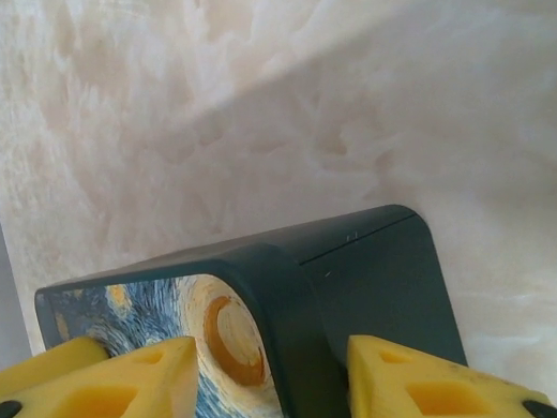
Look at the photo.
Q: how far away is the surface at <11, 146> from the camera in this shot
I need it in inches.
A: 17.7 inches
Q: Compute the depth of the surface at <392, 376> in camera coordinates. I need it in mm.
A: 72 millimeters
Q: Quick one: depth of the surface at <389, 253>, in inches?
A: 4.5 inches
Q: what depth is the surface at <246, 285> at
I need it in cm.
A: 8.1 centimeters
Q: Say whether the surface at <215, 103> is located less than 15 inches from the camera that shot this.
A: Yes
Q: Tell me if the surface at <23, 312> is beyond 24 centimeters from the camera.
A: Yes
